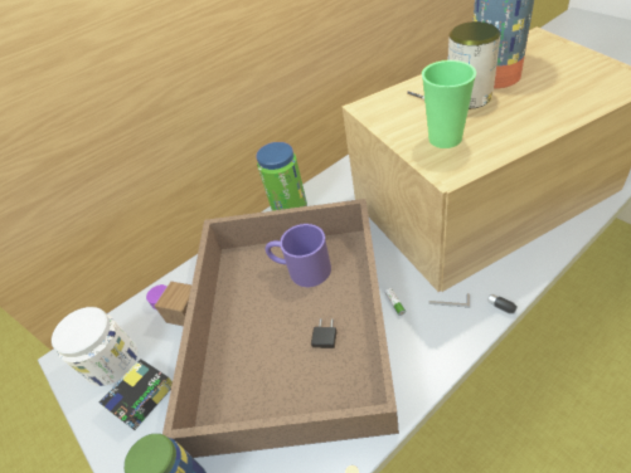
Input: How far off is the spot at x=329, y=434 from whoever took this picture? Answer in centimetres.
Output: The scene depth at the spot at x=329, y=434 is 61.1 cm.
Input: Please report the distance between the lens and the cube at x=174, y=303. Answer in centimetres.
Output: The cube at x=174, y=303 has a depth from the camera of 77.7 cm.
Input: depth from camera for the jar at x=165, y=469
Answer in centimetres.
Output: Relative to the camera, the jar at x=165, y=469 sits at a depth of 52.7 cm.
